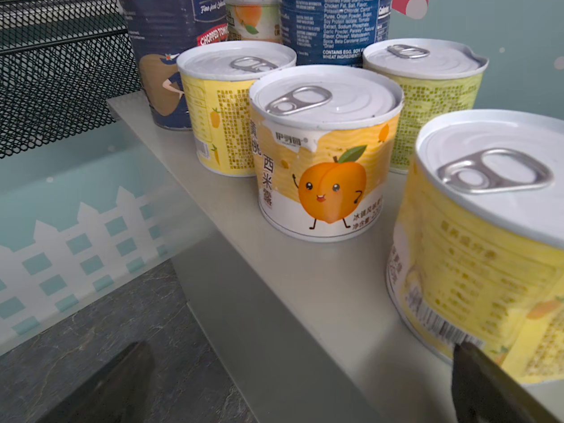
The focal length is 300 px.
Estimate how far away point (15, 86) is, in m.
0.256
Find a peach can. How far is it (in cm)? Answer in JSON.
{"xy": [325, 112], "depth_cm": 13.4}
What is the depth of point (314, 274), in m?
0.140
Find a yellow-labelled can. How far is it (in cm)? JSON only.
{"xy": [546, 222], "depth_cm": 7.7}
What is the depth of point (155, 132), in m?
0.249
